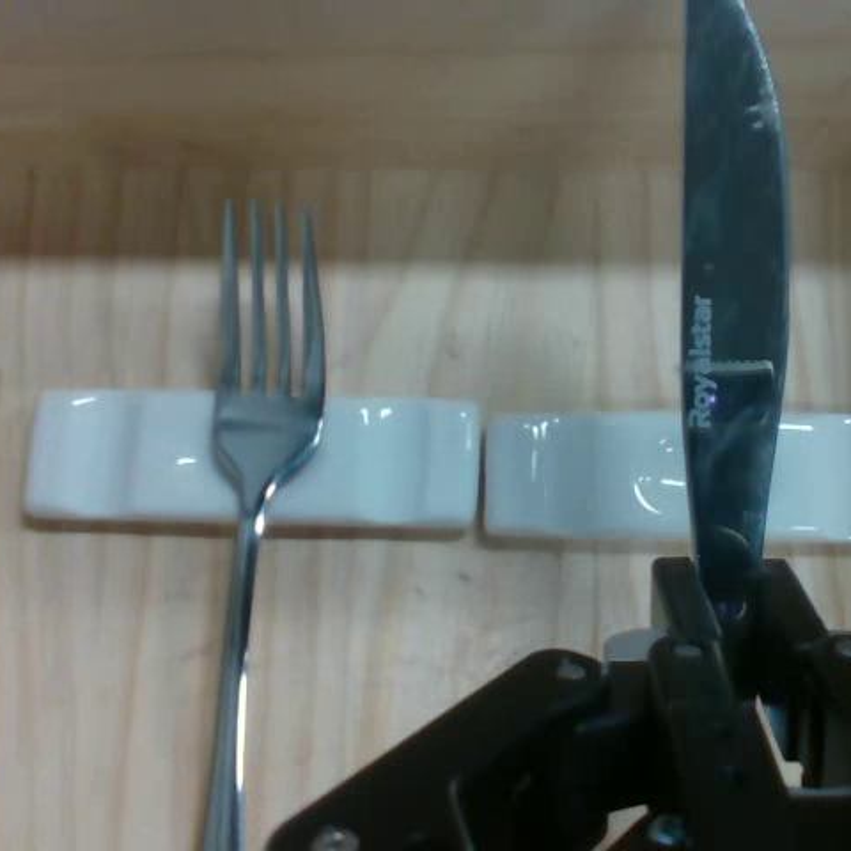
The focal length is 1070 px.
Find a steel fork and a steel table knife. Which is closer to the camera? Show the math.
Steel fork: pixel (261, 444), depth ≈ 26.7 cm
Steel table knife: pixel (729, 302), depth ≈ 17.1 cm
Depths: 17.1 < 26.7
Closer to the camera: steel table knife
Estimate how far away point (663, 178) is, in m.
0.293
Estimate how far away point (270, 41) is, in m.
0.237
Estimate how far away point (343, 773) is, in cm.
26.5
